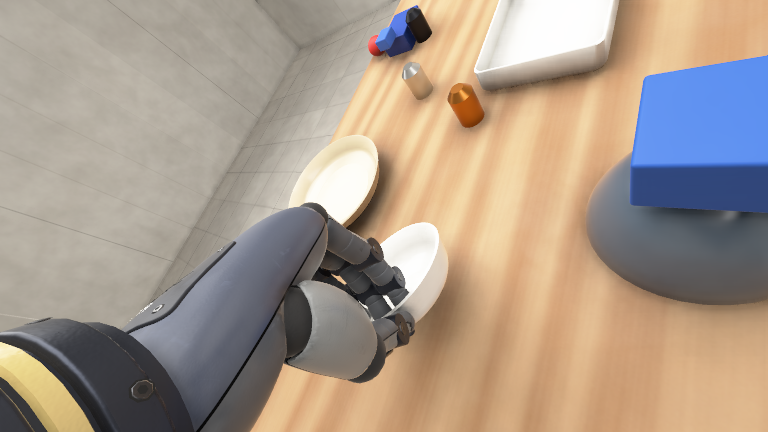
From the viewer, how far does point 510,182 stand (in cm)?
27.5

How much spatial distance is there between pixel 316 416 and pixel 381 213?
0.216m

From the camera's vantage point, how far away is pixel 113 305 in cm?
266.2

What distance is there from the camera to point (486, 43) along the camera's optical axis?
0.343 m

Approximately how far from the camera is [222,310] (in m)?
0.075

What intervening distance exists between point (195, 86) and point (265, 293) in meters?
3.681

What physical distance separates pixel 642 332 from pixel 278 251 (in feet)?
0.706

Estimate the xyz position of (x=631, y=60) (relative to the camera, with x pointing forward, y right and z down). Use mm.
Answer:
(261, 219, -137)

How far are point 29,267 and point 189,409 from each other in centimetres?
350.6

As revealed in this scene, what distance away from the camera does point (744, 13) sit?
0.740 feet

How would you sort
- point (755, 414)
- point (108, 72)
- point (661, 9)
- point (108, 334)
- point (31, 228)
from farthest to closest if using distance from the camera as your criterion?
1. point (108, 72)
2. point (31, 228)
3. point (661, 9)
4. point (755, 414)
5. point (108, 334)

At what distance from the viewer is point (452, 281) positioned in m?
0.264

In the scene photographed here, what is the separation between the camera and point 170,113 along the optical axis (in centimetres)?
284.0

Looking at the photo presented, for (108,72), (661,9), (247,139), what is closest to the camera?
(661,9)

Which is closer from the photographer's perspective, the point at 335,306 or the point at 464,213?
the point at 335,306

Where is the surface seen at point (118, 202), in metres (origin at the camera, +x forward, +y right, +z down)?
(2.622, -2.357, -0.120)

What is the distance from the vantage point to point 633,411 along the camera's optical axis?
16.6 cm

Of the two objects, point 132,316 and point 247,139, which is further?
point 247,139

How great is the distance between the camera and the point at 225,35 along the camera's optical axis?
3128 mm

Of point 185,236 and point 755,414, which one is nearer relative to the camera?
point 755,414

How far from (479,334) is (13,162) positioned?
135.52 inches

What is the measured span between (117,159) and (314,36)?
2.389m

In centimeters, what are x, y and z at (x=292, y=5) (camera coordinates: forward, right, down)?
(318.8, -98.7, -227.1)
